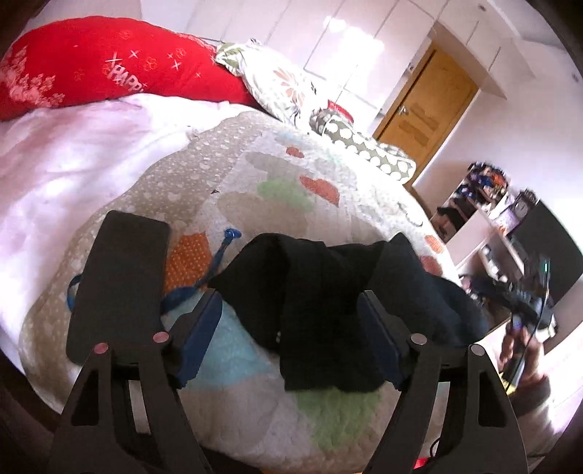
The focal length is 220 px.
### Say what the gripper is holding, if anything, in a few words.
Nothing; it's empty

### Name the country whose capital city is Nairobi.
Kenya

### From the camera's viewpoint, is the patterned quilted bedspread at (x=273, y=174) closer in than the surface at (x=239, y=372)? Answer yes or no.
No.

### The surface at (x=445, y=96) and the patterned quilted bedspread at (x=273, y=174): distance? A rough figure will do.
323cm.

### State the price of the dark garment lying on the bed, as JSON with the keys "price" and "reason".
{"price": null, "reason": "The photo can't show what the garment cost."}

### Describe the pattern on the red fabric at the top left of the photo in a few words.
White floral and paisley-like print

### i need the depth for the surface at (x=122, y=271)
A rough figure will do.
15cm.

